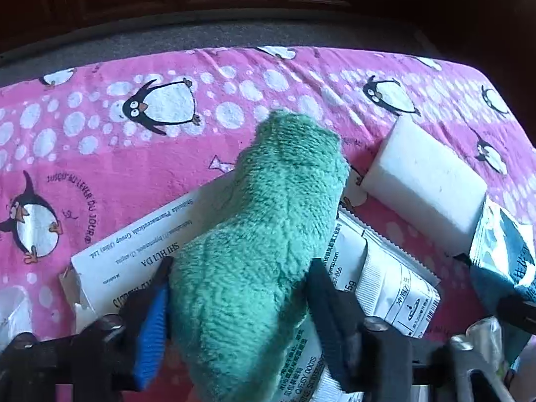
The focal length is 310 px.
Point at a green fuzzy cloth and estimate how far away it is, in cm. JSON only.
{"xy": [261, 246], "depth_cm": 10.5}
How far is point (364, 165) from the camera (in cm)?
19.8
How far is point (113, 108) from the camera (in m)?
0.194
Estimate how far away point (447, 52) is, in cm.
110.7
